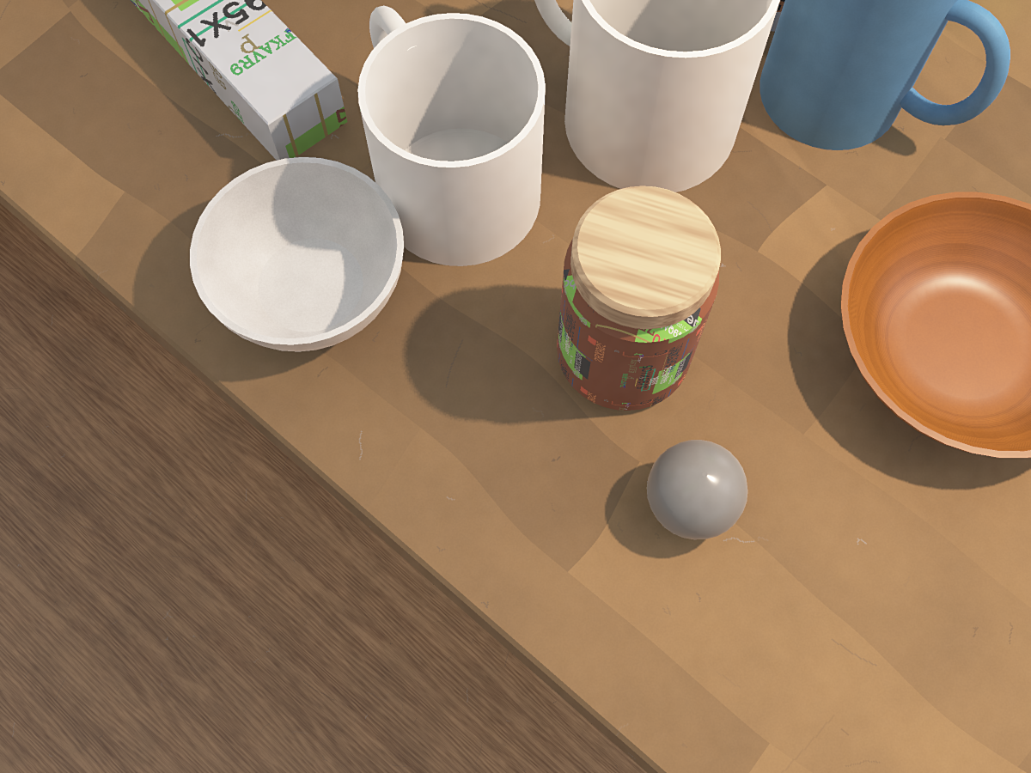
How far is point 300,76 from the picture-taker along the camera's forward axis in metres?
0.537

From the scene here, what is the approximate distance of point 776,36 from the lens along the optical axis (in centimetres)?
54.4

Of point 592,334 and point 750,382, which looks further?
point 750,382

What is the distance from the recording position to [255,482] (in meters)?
1.353

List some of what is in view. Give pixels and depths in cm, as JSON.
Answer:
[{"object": "ball", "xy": [697, 489], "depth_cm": 45.3}, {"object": "bowl", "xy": [948, 319], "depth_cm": 52.5}]

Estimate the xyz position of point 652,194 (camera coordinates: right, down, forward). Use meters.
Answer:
(0.054, -0.076, 0.437)

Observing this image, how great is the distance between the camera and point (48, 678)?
1264 millimetres

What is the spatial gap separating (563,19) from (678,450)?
235mm

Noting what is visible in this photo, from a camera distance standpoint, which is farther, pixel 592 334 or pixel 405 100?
pixel 405 100

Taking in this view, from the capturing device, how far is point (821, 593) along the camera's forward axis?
479mm

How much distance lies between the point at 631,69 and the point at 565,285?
4.06 inches

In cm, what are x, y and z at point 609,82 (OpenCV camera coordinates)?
(4.2, -13.4, 48.9)

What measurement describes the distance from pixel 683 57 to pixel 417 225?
141mm

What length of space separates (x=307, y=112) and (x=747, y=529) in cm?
28.9

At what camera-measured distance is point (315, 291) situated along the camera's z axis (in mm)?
529

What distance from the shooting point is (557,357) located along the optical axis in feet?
1.710

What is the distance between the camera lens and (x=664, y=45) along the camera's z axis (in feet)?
1.898

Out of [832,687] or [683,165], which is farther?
[683,165]
